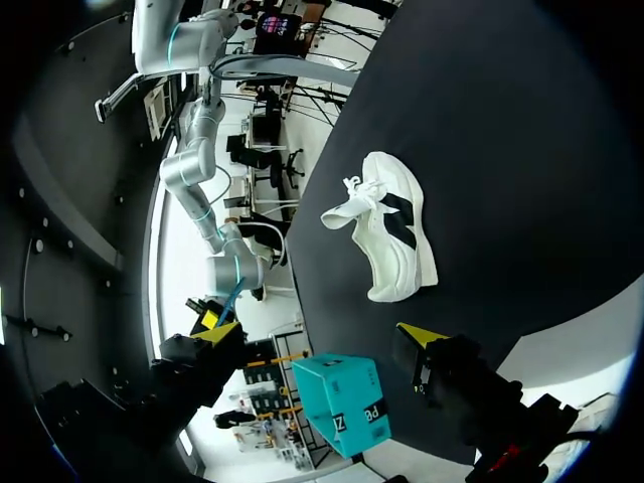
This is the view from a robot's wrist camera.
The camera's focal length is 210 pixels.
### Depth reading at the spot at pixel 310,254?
0.91 m

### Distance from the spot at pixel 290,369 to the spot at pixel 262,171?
3.53 m

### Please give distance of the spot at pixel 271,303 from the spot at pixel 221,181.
2.60 m

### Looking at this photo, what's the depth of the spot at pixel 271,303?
3.20 m

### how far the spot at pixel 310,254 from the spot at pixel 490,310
0.75 m

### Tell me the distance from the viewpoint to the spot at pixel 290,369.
2.86 m

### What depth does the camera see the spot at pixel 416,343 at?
0.07 m

